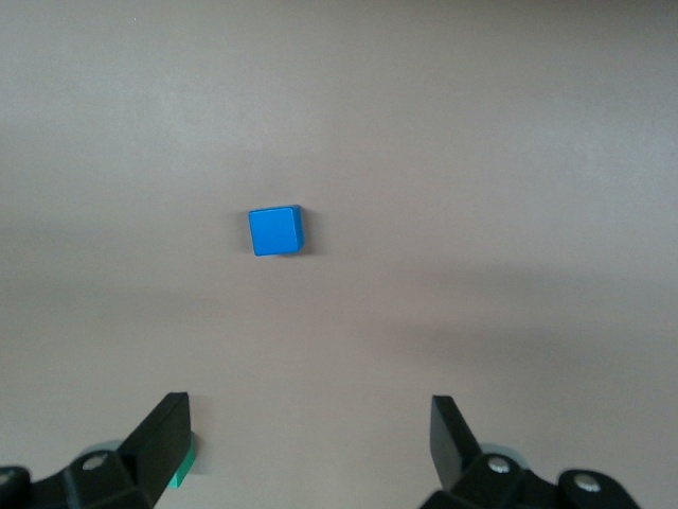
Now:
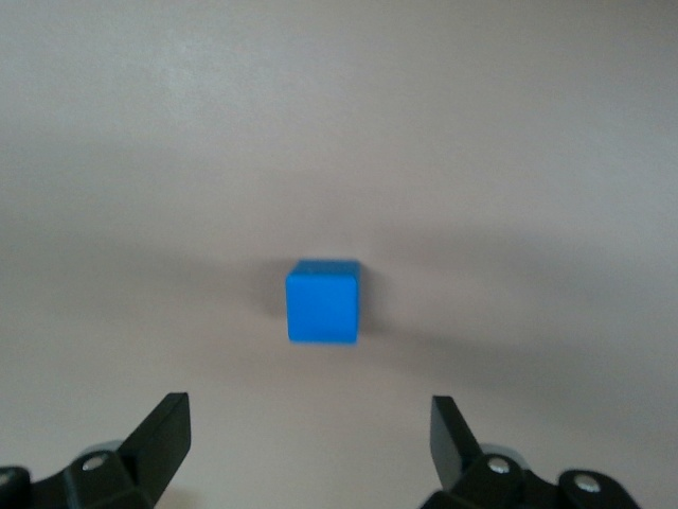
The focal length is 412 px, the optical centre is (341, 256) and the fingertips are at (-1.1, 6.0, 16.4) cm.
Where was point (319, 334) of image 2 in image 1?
[274, 247]
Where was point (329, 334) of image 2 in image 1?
[281, 246]
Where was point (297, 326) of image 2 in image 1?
[259, 243]
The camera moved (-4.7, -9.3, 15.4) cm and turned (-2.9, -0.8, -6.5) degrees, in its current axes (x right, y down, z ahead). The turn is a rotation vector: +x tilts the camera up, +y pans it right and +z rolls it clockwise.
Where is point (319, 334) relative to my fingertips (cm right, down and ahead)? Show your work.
Match in image 1: (274, 247)
Lens distortion: small
Corrected for the turn = (274, 247) rotated by (2.9, 0.8, 6.5) degrees = (282, 219)
Disparity in y = 219 − 334 = -115 px
Pixels from centre = 219 − 256 = -37 px
Depth = (focal length × move down − pixels from centre × move ahead) ÷ disparity = (412 × (-9.3) − (-37) × 15.4) ÷ (-115) = (-3831.6 − (-569.8)) ÷ (-115) = -3261.8 ÷ (-115) = 28.4 cm
Right of the camera = (x − centre x) × depth ÷ focal length = (319 − 341) × 28.4 ÷ 412 = -1.5 cm
Down from the camera = (y − centre y) × depth ÷ focal length = (334 − 256) × 28.4 ÷ 412 = 5.4 cm
From the fingertips = (right, down, depth) − fingertips = (-1.5, 5.4, 28.4) − (-1.1, 6.0, 16.4) = (-0.4, -0.6, 12.0) cm
Would closing now pinch that exact spot? no
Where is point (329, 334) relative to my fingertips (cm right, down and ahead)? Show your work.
Match in image 1: (281, 246)
Lens distortion: small
Corrected for the turn = (281, 246) rotated by (2.9, 0.8, 6.5) degrees = (289, 219)
Disparity in y = 219 − 334 = -115 px
Pixels from centre = 219 − 256 = -37 px
Depth = (focal length × move down − pixels from centre × move ahead) ÷ disparity = (412 × (-9.3) − (-37) × 15.4) ÷ (-115) = (-3831.6 − (-569.8)) ÷ (-115) = -3261.8 ÷ (-115) = 28.4 cm
Right of the camera = (x − centre x) × depth ÷ focal length = (329 − 341) × 28.4 ÷ 412 = -0.8 cm
Down from the camera = (y − centre y) × depth ÷ focal length = (334 − 256) × 28.4 ÷ 412 = 5.4 cm
From the fingertips = (right, down, depth) − fingertips = (-0.8, 5.4, 28.4) − (-1.1, 6.0, 16.4) = (0.3, -0.6, 12.0) cm
Would closing now pinch that exact spot? no
